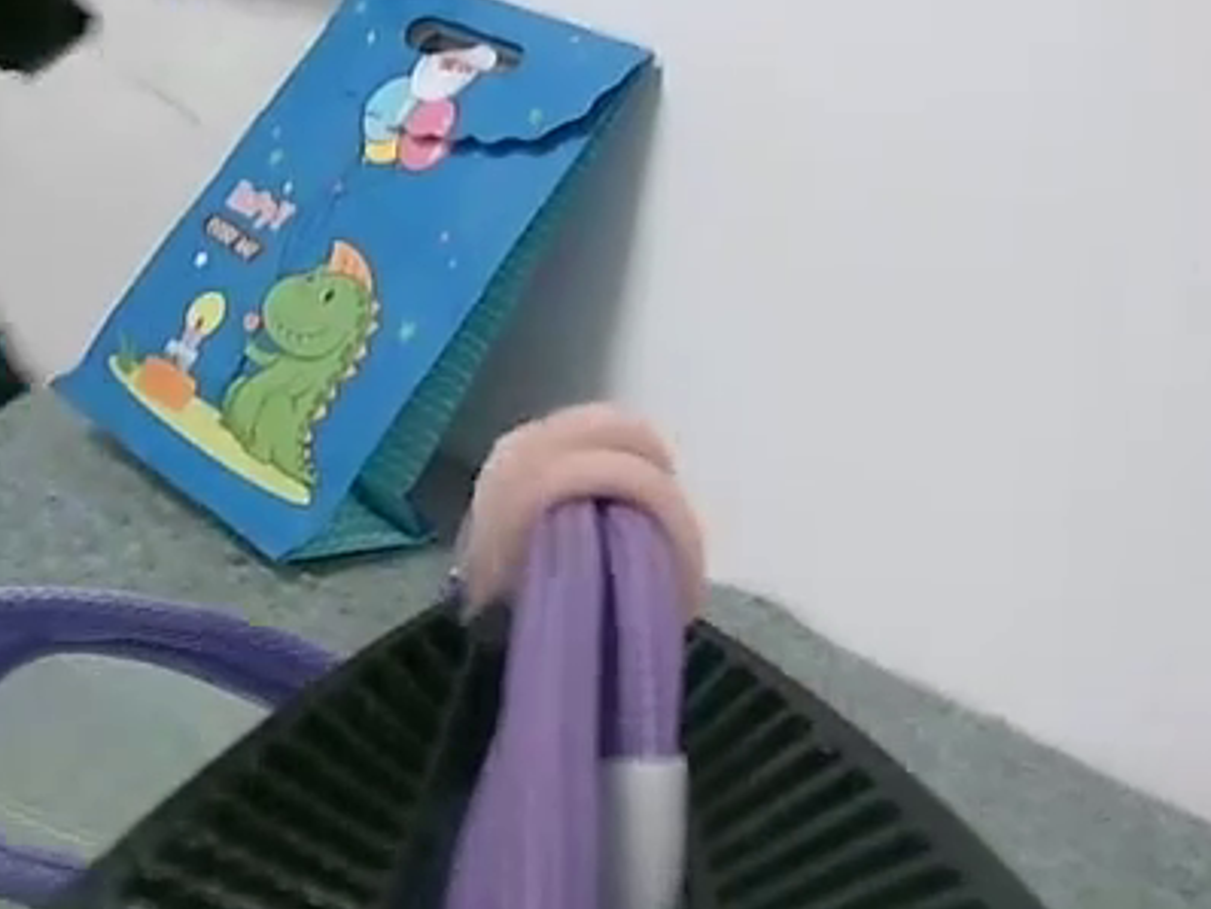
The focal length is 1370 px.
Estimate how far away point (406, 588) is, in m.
0.557
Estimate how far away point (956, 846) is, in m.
0.091
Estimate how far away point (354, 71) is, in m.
0.664
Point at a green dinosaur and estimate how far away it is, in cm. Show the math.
Location: (317, 317)
Opposite edges: (261, 461), (345, 243)
Apparent size = sqrt((345 - 261)**2 + (461 - 243)**2) = 234 px
Actual size ~ 10.4 cm
Depth = focal length * actual size / apparent size = 1370 * 10.4 / 234 = 60.9 cm
